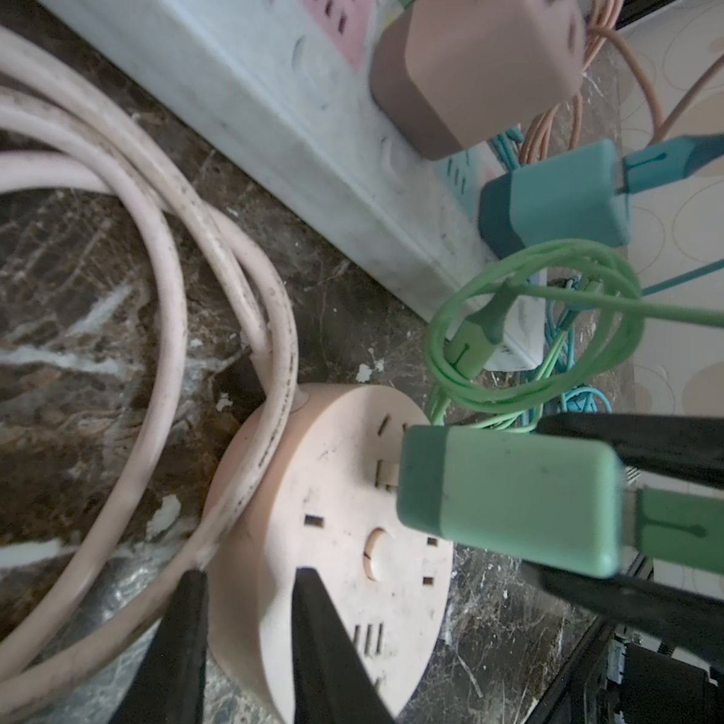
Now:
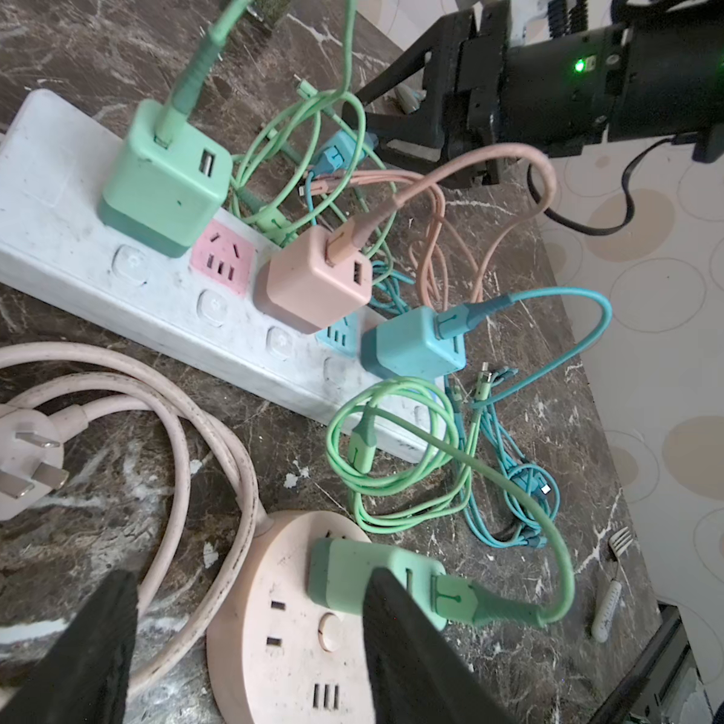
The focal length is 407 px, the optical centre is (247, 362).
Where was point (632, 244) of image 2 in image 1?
hidden
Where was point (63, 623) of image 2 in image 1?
[59, 547]
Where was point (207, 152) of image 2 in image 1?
out of view
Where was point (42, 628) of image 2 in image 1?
[25, 553]
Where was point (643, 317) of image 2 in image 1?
[708, 245]
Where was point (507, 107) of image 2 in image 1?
out of view
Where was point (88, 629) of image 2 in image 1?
on the gripper
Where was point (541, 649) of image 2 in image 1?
hidden
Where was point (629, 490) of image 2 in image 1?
hidden
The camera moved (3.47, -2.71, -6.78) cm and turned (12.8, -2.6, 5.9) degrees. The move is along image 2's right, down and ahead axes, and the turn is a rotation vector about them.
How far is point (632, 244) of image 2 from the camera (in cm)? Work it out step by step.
Same point in image 1: hidden, so can't triangulate
Estimated depth ≈ 63.0 cm
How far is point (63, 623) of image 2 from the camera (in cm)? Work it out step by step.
Same point in image 1: (59, 547)
Lens distortion: small, but non-square pixels can throw off triangulation
Estimated depth ≈ 15.5 cm
